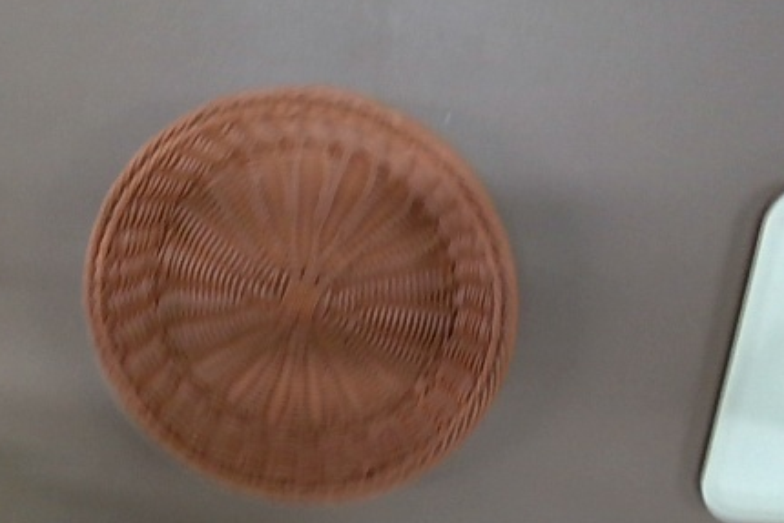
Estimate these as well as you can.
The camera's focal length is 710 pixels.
I'd like to know the width of the basket @ (301, 292). Use mm. Just the number. 290
Tell me the distance from the viewpoint to the basket @ (301, 292). Use mm. Just the number. 521
